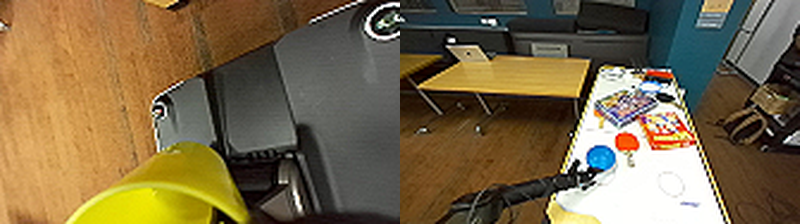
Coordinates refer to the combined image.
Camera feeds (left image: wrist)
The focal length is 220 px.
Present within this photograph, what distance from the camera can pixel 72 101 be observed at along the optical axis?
158.3 cm

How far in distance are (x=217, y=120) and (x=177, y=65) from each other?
1.540 feet

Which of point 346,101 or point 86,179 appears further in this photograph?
point 86,179

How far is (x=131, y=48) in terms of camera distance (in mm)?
1107

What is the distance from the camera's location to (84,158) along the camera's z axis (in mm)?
1582

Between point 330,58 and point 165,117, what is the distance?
0.437 m

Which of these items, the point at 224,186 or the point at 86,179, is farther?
the point at 86,179

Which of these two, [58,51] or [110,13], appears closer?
[110,13]

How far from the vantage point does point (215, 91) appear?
57.9cm

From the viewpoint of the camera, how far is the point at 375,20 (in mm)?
334

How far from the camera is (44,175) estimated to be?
2.147 metres

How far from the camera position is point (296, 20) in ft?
2.131

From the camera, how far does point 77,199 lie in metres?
1.746

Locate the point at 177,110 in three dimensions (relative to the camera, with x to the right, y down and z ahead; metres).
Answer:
(-0.063, -0.003, 0.618)

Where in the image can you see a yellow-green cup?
(172, 192)

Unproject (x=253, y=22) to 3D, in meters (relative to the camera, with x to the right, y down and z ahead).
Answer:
(0.182, -0.301, 0.724)

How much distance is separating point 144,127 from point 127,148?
0.215 m

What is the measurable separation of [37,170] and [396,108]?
2.851 m
